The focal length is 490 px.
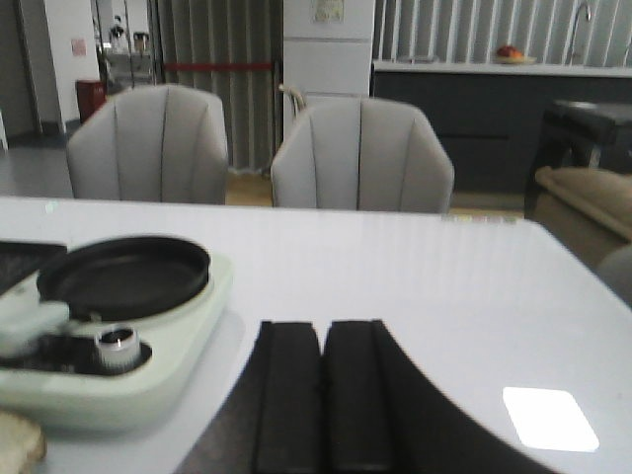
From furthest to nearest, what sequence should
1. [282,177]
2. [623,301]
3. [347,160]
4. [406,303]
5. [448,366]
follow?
[347,160] → [282,177] → [623,301] → [406,303] → [448,366]

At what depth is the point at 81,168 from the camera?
1494 mm

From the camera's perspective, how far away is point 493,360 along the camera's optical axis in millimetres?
501

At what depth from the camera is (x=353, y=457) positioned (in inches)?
2.96

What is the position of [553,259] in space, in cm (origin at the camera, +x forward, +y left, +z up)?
(75.4, -37.0, -5.2)

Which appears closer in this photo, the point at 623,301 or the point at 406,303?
the point at 406,303

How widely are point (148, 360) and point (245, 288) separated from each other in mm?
246

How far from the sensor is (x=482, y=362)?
499mm

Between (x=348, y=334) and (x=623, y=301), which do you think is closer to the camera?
(x=348, y=334)

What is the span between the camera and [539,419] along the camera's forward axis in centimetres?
42.5

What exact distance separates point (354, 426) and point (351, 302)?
1.738 feet

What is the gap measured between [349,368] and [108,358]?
0.334 metres

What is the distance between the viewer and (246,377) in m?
0.091

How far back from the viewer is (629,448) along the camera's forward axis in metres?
0.394

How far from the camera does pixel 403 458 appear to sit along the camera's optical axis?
7.3cm

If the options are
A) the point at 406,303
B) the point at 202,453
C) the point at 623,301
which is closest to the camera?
the point at 202,453

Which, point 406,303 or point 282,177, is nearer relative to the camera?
point 406,303

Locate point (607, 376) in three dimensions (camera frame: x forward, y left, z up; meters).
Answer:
(0.483, -0.290, -0.149)

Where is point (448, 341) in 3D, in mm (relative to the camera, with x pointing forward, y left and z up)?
(532, -148, -126)

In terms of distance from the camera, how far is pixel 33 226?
0.810 m

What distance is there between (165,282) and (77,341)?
0.125 meters

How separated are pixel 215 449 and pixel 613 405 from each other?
0.486m

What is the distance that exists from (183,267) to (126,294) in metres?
0.079
